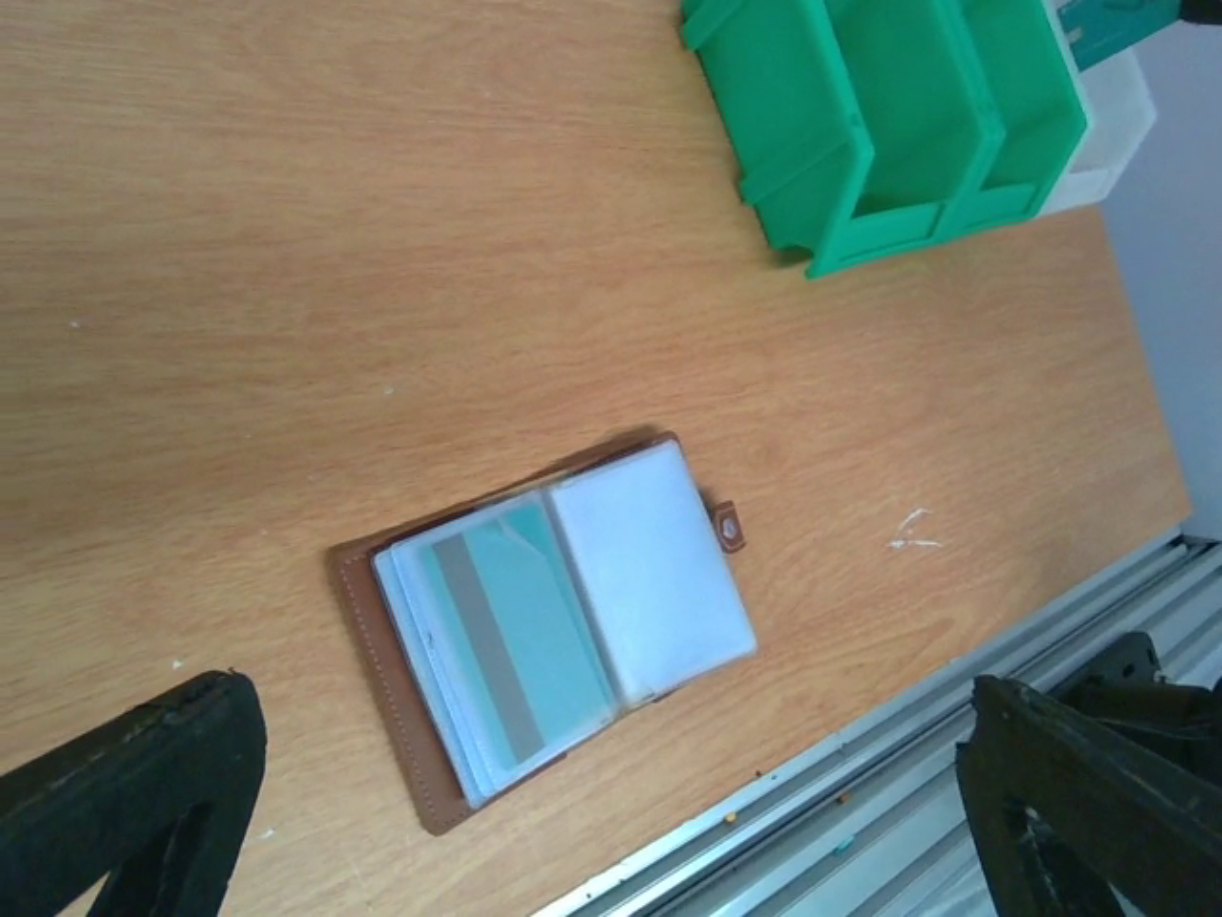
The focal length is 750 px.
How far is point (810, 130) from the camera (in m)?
0.35
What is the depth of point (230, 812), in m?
0.09
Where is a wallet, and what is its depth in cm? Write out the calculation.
Location: (545, 606)
Edges: (376, 695), (723, 560)
Size in pixels = sqrt((723 - 376)**2 + (695 - 560)**2) = 372 px
True size ~ 14.3 cm
Depth = focal length * true size / size in pixels = 750 * 14.3 / 372 = 28.8 cm
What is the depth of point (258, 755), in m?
0.09
